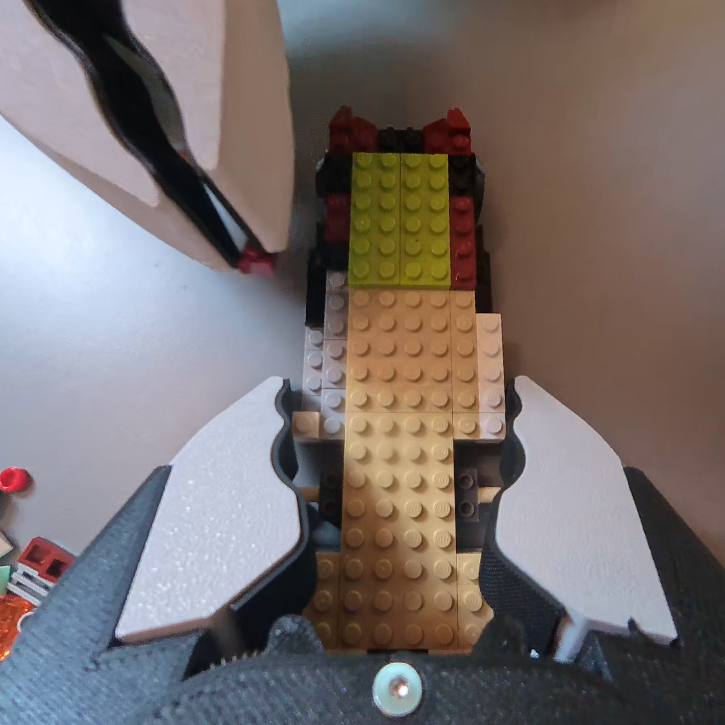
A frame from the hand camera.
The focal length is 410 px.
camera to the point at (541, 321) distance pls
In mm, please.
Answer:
~148 mm.
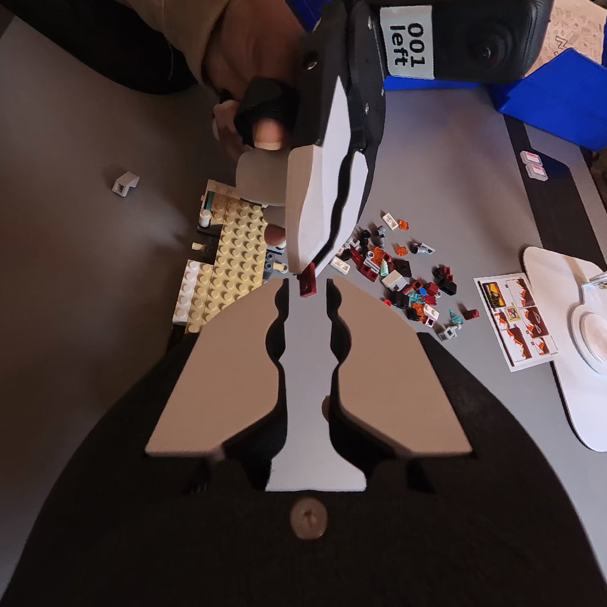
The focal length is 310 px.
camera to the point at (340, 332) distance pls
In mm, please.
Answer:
~98 mm.
